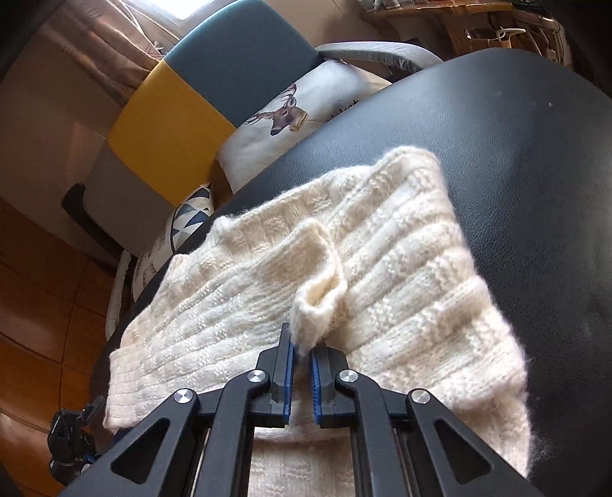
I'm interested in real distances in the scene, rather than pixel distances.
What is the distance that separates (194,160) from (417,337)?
83.9 cm

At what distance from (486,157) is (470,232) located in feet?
0.218

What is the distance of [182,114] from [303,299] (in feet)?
2.606

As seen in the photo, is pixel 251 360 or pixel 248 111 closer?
pixel 251 360

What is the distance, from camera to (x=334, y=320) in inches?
4.49

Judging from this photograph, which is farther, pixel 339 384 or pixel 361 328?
pixel 361 328

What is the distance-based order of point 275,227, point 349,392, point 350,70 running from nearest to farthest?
point 349,392 < point 275,227 < point 350,70

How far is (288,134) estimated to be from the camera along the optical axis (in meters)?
0.492

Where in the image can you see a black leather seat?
[516,153]

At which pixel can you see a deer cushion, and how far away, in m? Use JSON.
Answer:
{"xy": [291, 115], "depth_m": 0.486}

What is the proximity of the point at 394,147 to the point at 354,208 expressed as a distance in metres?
0.084

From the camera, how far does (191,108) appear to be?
576 millimetres

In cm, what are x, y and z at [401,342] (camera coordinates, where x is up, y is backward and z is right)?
(-3.3, -8.8, 4.2)

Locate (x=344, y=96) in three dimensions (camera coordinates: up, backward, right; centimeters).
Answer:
(38.7, -43.7, 9.9)

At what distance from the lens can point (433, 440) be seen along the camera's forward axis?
0.043 m

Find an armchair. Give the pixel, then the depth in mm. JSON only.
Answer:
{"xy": [168, 111], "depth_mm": 564}

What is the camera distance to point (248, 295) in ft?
0.545

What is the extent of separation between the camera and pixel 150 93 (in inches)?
19.89

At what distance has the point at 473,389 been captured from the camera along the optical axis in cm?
6.0

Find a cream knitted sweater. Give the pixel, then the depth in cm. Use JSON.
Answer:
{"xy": [401, 275], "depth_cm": 9.8}

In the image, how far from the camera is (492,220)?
10.2cm

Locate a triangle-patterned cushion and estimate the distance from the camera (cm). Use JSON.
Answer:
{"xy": [187, 222], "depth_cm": 63.7}
